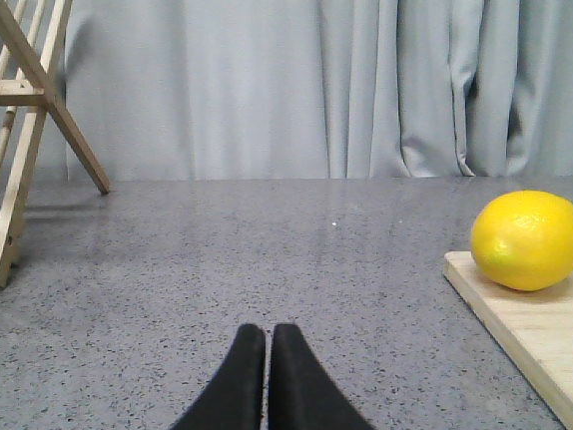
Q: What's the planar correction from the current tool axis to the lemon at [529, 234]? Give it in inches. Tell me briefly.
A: It's 6.4 in to the right and 1.7 in down.
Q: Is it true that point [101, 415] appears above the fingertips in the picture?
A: No.
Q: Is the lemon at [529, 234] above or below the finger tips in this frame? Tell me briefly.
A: In the frame, the lemon at [529, 234] is above the finger tips.
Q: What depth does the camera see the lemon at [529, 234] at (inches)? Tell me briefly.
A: Approximately 12.0 in.
